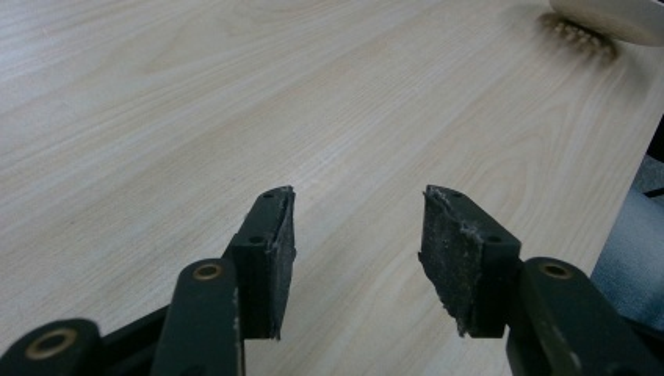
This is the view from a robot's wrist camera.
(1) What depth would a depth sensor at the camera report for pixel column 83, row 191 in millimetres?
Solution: Estimated at 151mm.
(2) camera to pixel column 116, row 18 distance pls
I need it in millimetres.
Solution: 206mm.
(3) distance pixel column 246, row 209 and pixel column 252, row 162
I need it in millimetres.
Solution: It comes to 27mm.
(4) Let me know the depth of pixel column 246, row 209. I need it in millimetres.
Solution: Roughly 163mm from the viewpoint.
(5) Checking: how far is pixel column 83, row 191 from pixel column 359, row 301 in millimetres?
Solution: Approximately 133mm.
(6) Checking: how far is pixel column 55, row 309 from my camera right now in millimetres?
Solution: Around 127mm.
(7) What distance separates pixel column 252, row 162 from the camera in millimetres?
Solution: 177mm, roughly.
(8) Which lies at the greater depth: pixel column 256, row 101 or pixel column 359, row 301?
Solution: It would be pixel column 256, row 101.
